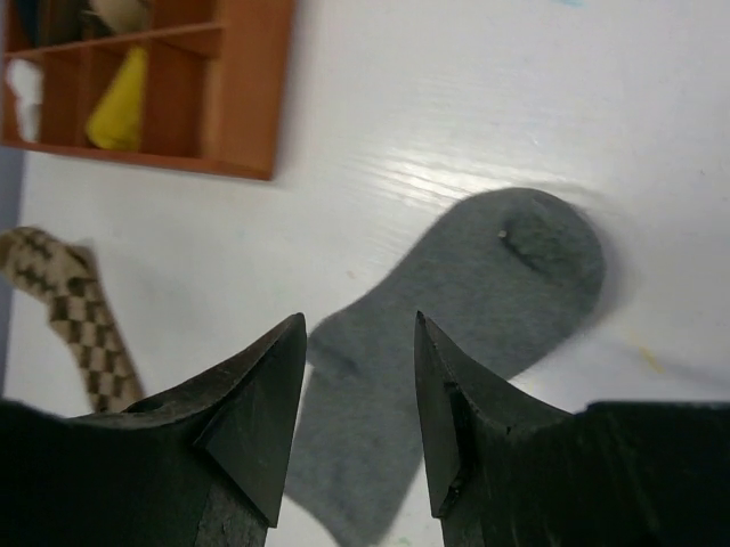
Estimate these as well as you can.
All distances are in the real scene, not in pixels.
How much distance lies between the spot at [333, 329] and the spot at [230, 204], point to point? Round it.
0.13 m

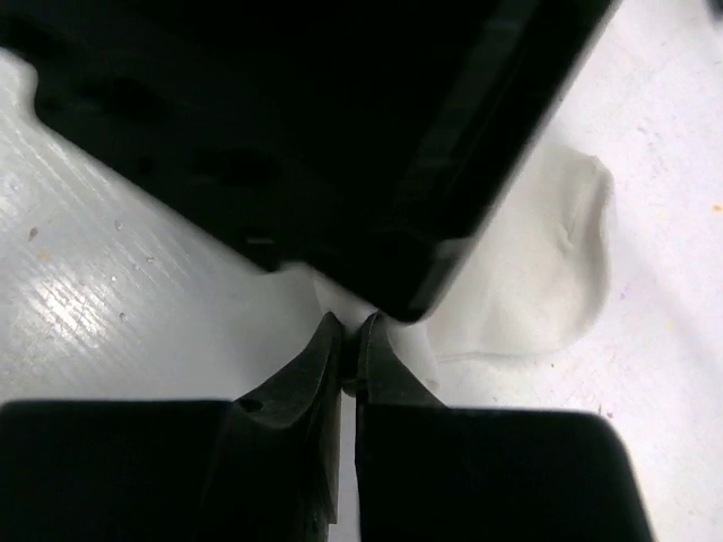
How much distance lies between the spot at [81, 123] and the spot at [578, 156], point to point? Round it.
0.19 m

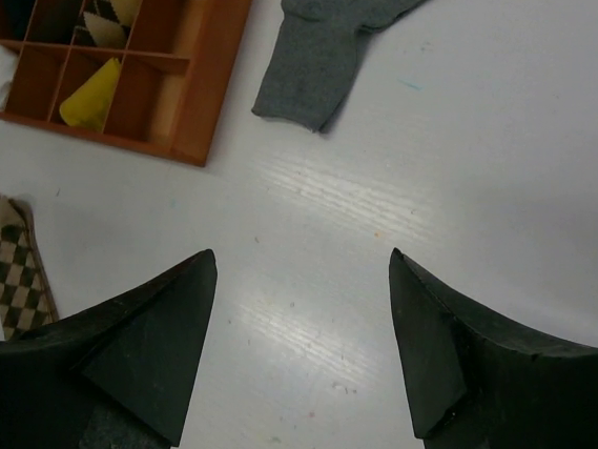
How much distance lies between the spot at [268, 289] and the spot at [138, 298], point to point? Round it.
0.26 m

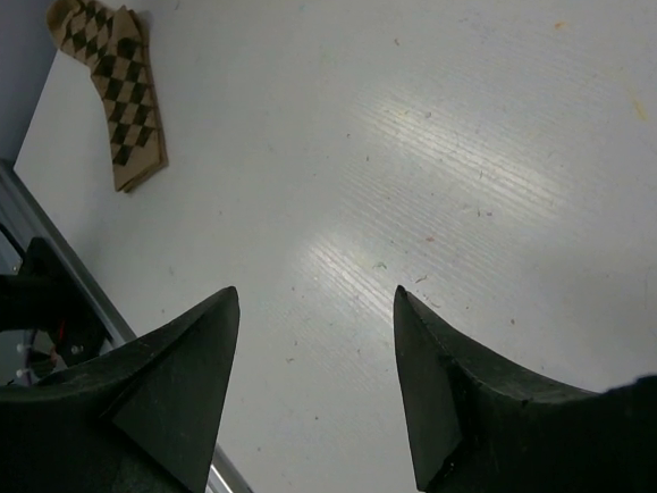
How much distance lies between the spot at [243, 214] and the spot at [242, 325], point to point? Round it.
0.10 m

